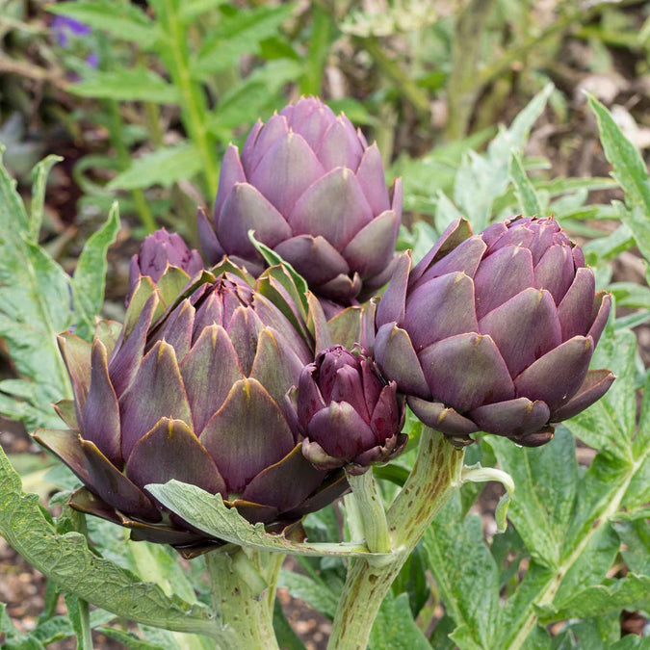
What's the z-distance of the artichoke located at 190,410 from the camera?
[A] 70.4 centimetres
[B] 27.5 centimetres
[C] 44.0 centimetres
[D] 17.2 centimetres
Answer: C
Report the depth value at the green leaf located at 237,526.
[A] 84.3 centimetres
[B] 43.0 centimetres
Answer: B
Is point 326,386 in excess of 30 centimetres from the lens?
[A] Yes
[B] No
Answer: A
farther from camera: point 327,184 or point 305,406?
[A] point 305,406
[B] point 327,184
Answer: B
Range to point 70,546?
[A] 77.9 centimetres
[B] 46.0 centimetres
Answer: B
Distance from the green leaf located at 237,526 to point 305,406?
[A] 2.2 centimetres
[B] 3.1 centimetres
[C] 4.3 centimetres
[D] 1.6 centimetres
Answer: C
